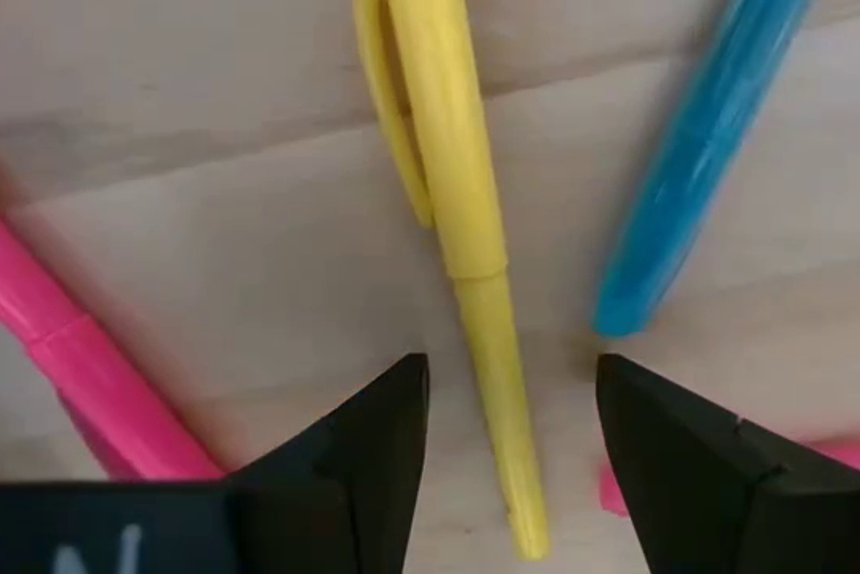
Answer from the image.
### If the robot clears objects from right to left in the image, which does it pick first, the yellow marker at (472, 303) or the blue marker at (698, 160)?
the blue marker

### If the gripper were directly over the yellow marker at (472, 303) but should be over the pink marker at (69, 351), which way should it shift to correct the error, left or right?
left

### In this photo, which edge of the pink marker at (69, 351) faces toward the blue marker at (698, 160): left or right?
right

